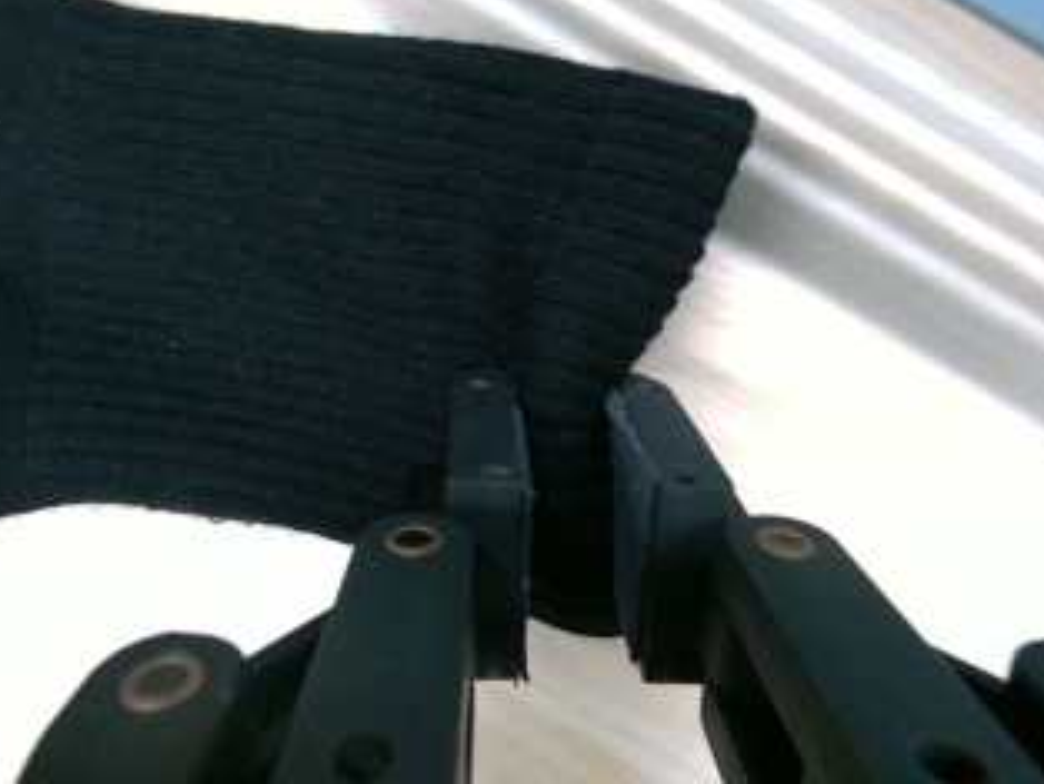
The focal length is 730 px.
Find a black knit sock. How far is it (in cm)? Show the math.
Pixel: (178, 238)
Edge pixels: (210, 516), (273, 27)
Apparent size = √((273 − 210)² + (516 − 27)²) = 493 px
Actual size ≈ 6.8 cm
Depth = focal length × actual size / apparent size = 730 × 6.8 / 493 = 10.1 cm
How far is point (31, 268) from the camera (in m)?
0.101
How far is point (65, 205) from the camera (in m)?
0.100
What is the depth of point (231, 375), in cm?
10.0
